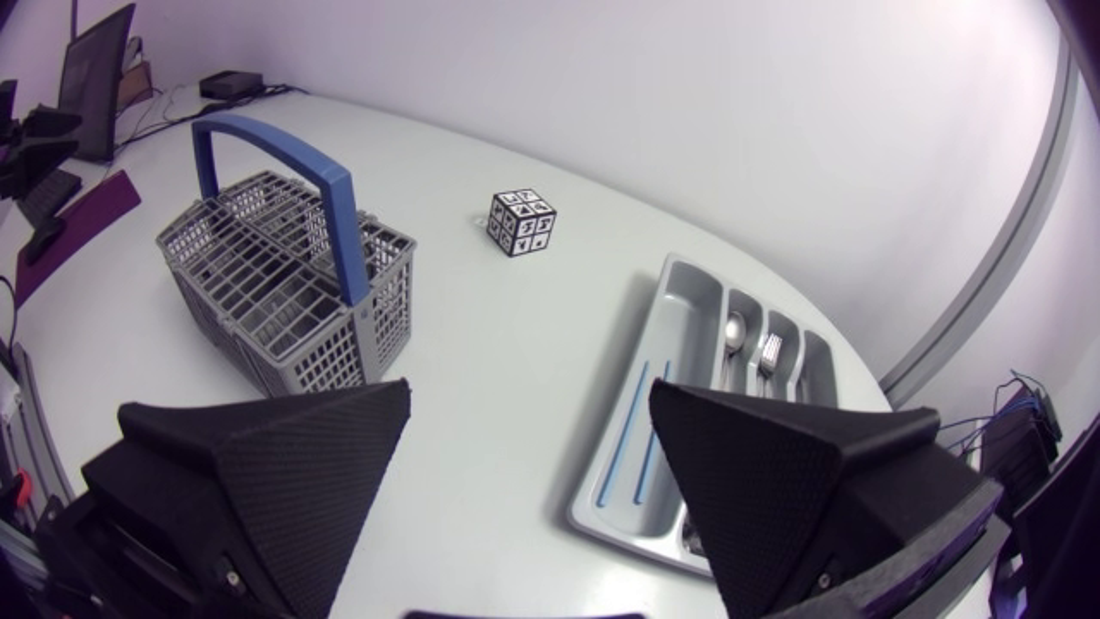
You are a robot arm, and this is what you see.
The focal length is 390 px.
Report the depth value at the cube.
47cm.
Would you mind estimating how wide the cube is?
Looks like 8cm.
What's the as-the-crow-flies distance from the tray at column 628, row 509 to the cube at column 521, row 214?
That's roughly 34cm.
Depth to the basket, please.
Maybe 25cm.
